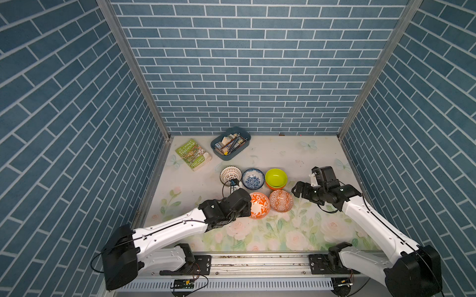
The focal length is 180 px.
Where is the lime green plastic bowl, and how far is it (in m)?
(276, 178), 0.985 m
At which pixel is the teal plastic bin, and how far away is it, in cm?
(234, 142), 116.0 cm
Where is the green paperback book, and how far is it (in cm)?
(195, 157), 107.7 cm
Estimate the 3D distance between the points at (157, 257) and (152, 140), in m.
0.746
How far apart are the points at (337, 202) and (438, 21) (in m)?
0.727
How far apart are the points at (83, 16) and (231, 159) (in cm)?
83.9
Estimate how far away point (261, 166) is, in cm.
107.4
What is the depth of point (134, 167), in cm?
91.5
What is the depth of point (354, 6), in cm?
73.0
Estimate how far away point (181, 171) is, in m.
1.058
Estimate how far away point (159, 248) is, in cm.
45.6
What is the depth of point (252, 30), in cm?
78.6
